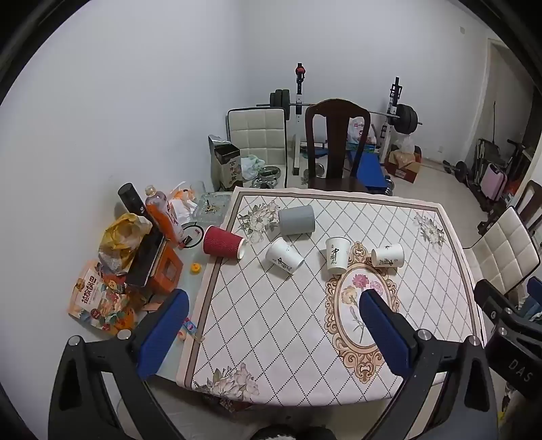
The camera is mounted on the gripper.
Which way could the bottle @ (157, 203) slide in the image and risk hitting the white paper cup @ (281, 254), right or left?
A: right
B: left
A
If I pad the canvas so the bottle @ (157, 203) ends up centred, which side needs no padding, right or left?
A: left
B: right
B
